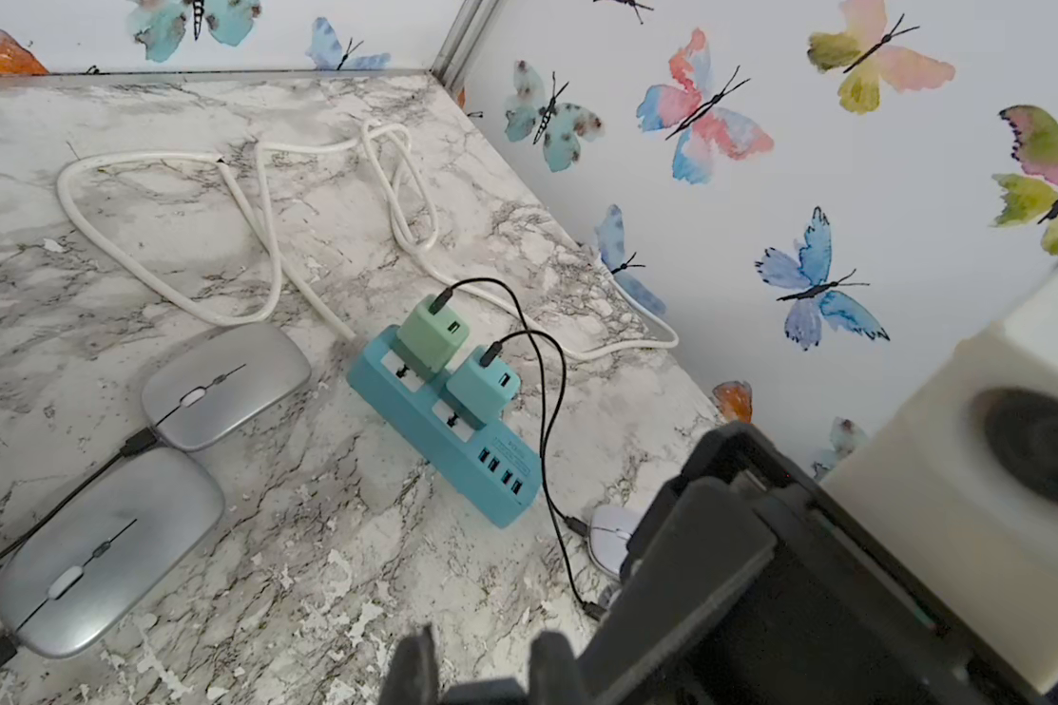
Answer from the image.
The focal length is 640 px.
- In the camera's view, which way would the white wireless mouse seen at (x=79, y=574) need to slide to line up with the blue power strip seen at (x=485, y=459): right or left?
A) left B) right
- B
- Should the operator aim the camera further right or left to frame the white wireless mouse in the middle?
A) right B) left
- B
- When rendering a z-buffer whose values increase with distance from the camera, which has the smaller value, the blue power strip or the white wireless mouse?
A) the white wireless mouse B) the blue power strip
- A
